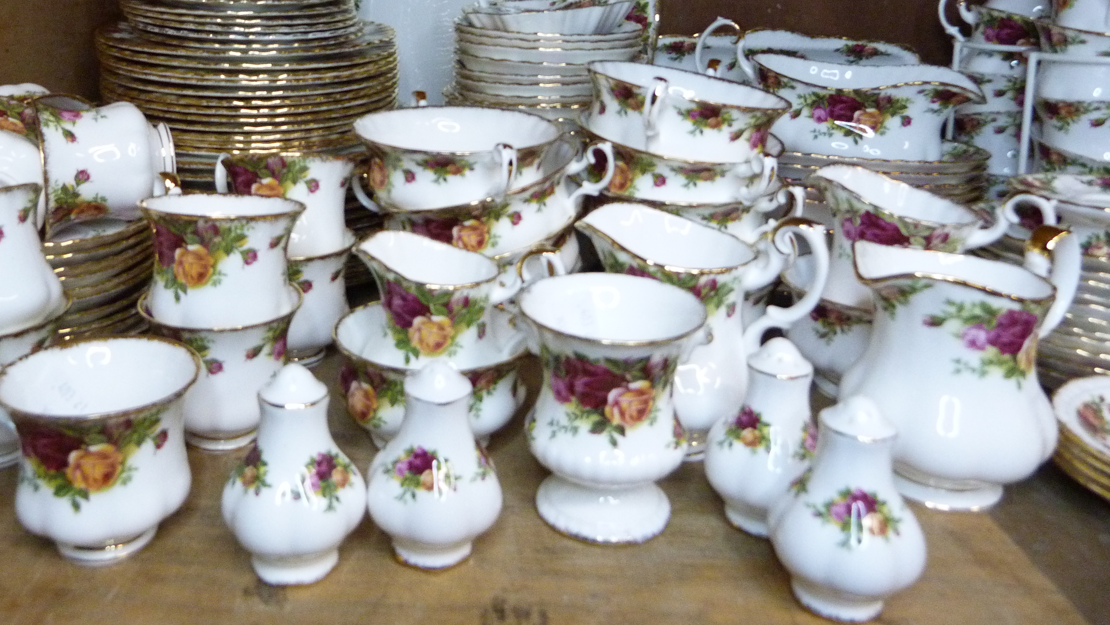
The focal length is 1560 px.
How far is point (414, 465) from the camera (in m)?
0.783
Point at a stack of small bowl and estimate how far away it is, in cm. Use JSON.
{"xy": [540, 52], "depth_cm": 109.5}
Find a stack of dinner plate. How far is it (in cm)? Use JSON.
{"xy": [244, 47], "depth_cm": 102.1}
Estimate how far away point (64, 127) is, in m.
0.960
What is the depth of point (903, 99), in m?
1.052
